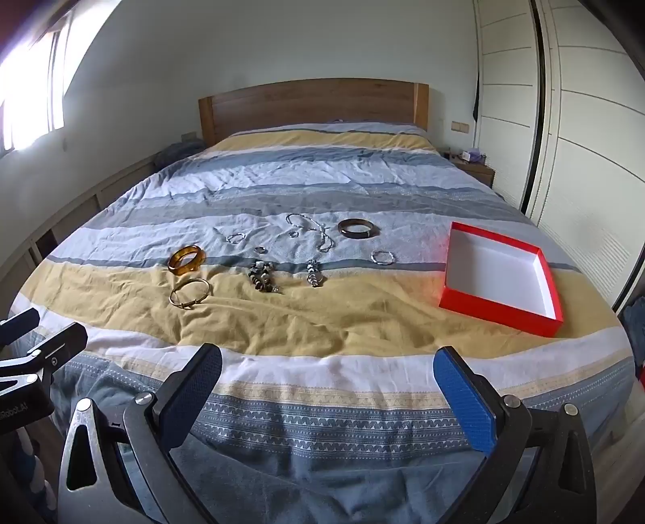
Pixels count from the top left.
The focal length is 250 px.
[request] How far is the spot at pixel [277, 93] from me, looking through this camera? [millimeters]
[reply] 1515 millimeters.
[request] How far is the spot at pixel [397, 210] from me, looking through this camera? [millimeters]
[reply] 551 millimeters.
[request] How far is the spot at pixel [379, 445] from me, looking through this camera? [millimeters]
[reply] 183 millimeters.
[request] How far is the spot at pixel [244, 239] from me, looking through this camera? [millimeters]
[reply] 475 millimeters.
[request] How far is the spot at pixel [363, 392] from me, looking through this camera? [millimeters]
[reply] 223 millimeters.
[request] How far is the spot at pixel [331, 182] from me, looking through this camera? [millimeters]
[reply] 747 millimeters.
